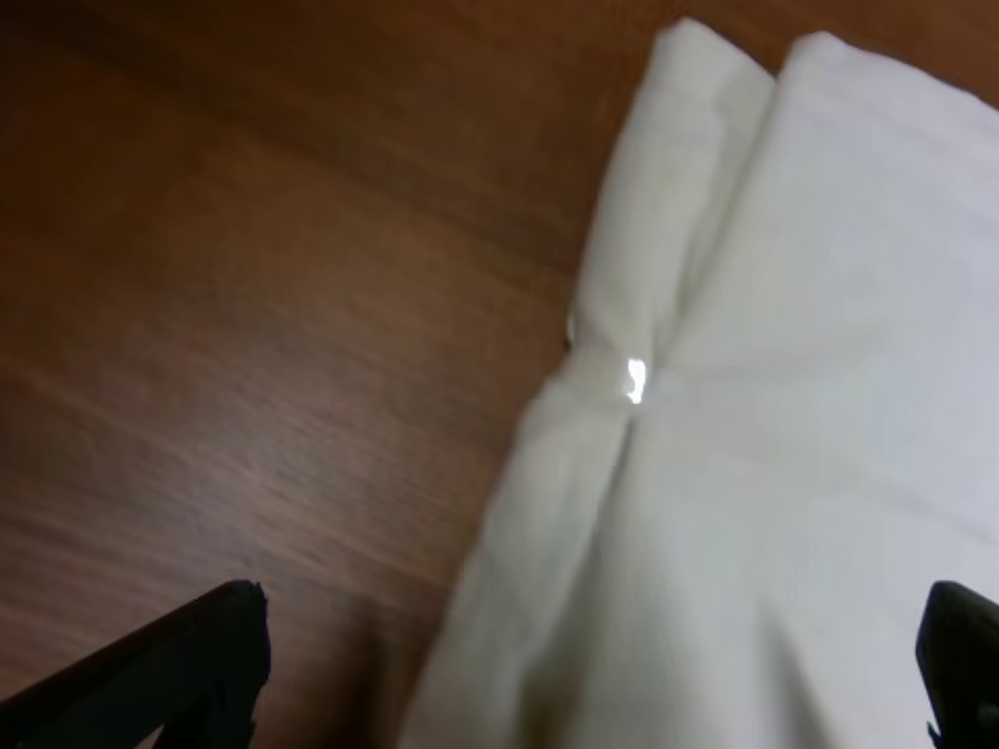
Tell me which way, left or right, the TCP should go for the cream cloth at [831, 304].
right
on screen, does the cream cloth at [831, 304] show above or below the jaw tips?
above
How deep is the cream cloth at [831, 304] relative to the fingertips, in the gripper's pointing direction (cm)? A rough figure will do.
12
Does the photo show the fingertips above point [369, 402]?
no
